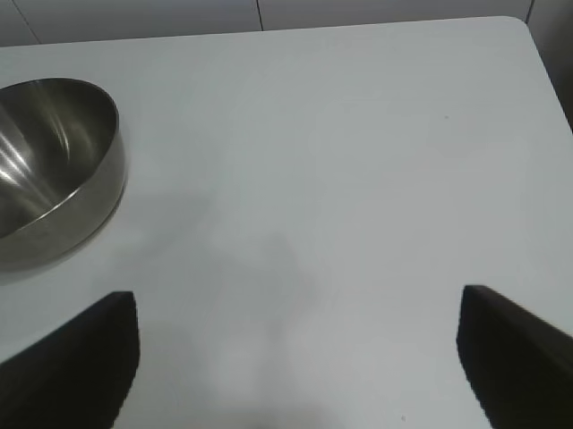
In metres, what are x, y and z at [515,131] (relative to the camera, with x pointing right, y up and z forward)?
(0.234, 0.076, 0.480)

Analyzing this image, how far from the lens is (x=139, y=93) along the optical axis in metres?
0.588

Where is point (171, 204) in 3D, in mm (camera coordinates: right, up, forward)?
(-118, 0, 459)

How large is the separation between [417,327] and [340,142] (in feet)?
0.719

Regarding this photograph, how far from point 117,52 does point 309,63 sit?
0.279 m

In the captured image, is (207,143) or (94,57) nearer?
(207,143)

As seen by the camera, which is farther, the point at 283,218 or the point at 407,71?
the point at 407,71

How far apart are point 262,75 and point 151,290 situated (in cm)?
32.0

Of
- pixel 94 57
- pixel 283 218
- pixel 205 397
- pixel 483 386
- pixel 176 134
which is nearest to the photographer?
pixel 483 386

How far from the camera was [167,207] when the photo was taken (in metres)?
0.456

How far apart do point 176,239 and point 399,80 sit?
1.065 feet

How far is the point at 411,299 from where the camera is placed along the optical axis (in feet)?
1.211

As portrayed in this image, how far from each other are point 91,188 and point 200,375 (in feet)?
0.576

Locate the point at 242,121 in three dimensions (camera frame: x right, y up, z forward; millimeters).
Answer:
(-55, 96, 534)

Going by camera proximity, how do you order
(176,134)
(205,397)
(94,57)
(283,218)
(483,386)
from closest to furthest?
(483,386) → (205,397) → (283,218) → (176,134) → (94,57)

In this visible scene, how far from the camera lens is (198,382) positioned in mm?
340

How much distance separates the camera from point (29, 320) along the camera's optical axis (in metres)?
0.387

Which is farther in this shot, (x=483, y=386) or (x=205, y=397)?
(x=205, y=397)

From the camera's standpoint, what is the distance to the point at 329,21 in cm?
69.7

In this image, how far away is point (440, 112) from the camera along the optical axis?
20.16 inches

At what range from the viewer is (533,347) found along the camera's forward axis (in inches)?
3.50

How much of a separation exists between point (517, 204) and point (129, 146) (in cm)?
40.7

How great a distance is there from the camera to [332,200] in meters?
0.444
